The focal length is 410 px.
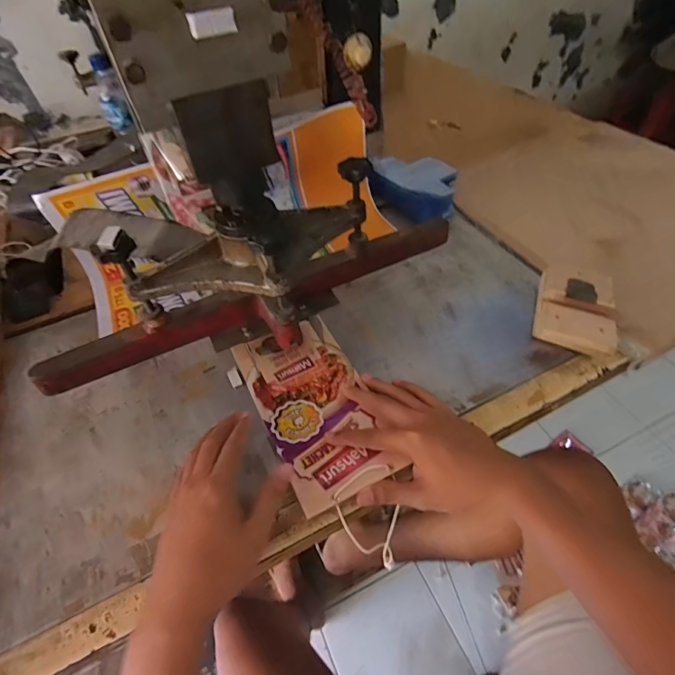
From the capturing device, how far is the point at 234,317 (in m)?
0.477

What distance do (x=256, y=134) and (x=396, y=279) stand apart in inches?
12.93

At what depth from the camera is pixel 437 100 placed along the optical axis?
3.647 feet

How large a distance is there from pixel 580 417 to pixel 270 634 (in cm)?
135.7

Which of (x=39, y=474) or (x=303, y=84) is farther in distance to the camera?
(x=303, y=84)

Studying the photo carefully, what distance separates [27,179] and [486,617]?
1407mm

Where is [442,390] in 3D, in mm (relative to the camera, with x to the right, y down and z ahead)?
(122, 61, 479)

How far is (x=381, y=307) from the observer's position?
57.8 cm

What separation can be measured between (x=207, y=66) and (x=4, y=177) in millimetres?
755

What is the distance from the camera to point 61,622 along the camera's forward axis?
0.353 m

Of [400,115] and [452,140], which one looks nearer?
[452,140]

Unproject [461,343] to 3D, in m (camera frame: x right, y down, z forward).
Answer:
(0.158, 0.007, 0.529)

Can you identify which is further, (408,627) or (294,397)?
(408,627)

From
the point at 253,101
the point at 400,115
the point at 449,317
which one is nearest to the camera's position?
the point at 253,101

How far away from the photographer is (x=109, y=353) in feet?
1.400

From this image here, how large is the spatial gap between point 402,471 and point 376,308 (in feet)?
0.787

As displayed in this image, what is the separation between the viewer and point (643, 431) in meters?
1.398

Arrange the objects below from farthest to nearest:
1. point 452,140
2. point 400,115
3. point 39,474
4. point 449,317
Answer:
point 400,115 → point 452,140 → point 449,317 → point 39,474

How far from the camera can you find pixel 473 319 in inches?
21.66

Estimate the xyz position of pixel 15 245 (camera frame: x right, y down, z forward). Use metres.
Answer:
(-0.535, -0.152, 0.689)

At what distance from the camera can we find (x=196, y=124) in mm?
311

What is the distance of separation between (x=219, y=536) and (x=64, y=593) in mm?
166

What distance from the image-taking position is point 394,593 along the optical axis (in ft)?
3.761
